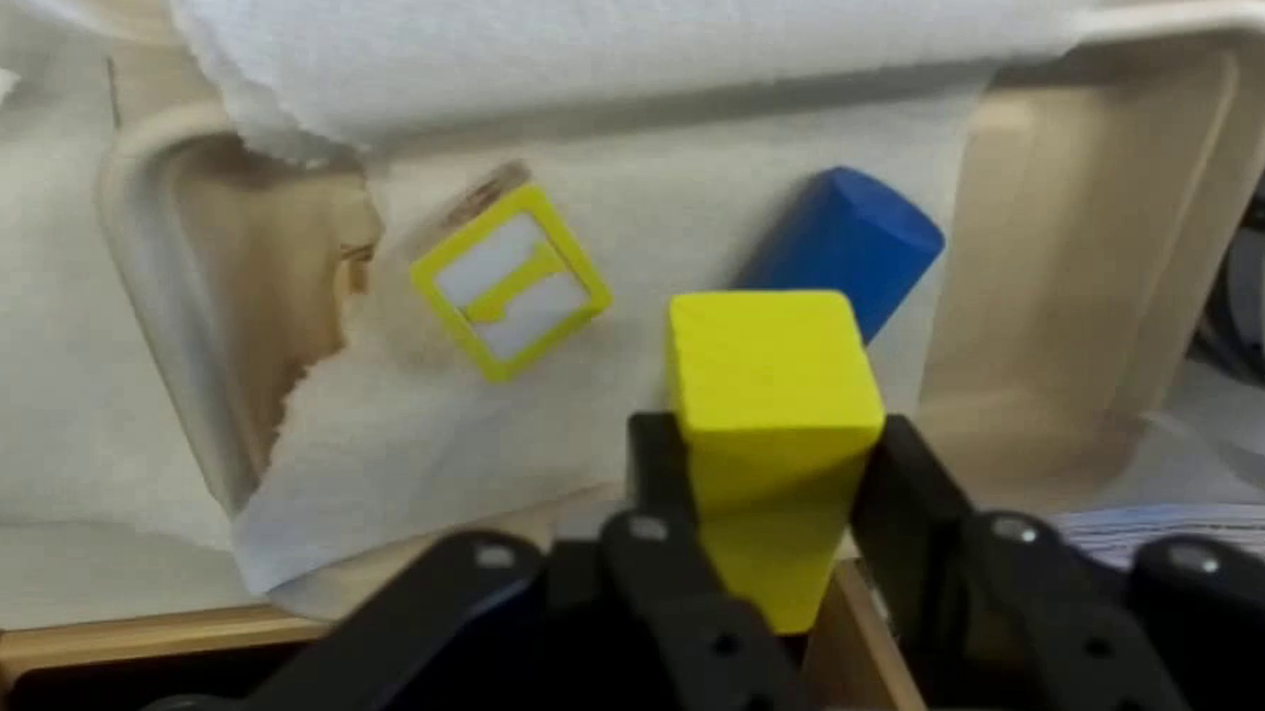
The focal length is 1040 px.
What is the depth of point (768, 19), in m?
0.175
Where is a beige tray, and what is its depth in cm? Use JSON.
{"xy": [1081, 232], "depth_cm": 25.1}
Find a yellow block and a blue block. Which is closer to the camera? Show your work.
Yellow block: pixel (777, 361), depth ≈ 16.1 cm
Blue block: pixel (849, 245), depth ≈ 21.4 cm
Compare the depths: 16.1 < 21.4
Closer: yellow block
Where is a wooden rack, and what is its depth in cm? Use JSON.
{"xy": [158, 636], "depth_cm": 29.3}
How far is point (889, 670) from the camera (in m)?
0.282
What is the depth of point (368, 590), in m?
0.274
